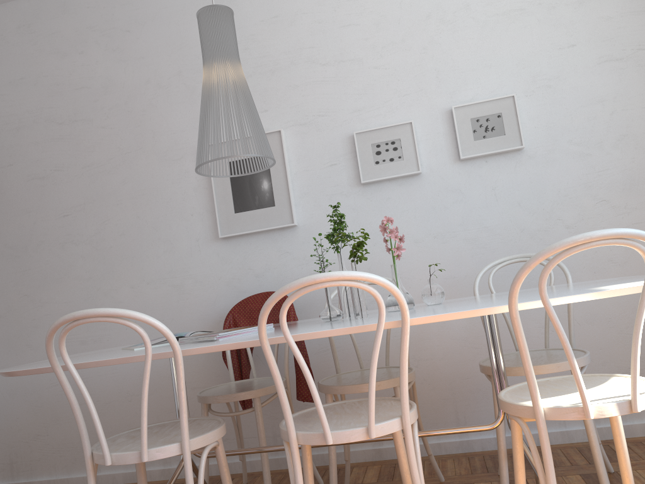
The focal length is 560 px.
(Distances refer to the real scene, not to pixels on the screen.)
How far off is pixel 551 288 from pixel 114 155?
246cm

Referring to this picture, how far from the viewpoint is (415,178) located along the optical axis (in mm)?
2883

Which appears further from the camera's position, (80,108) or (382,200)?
(80,108)

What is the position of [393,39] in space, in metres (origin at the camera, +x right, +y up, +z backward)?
(0.38, 1.12, -2.94)

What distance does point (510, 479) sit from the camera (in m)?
2.32

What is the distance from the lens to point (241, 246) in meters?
3.04

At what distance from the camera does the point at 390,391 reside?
9.37 feet

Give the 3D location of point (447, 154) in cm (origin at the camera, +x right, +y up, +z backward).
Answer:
(64, 50, -286)

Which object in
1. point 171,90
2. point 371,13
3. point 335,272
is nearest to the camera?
point 335,272

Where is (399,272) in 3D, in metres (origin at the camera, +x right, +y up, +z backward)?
(0.40, -0.11, -2.87)

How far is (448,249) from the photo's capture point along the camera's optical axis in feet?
9.30

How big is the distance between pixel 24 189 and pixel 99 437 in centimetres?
229

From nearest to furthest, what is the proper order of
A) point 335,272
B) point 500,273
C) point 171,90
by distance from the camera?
point 335,272 → point 500,273 → point 171,90

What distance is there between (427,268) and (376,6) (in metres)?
1.41

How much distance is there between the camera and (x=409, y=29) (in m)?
2.93

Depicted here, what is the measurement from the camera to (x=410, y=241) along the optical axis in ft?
9.42

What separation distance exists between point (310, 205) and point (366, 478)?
138 cm

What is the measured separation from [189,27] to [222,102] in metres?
1.49

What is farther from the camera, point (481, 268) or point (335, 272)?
point (481, 268)

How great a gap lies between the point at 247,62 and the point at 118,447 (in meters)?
2.18

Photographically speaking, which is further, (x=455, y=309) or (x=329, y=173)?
(x=329, y=173)

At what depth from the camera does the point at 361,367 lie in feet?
8.21

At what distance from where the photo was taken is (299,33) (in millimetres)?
3042
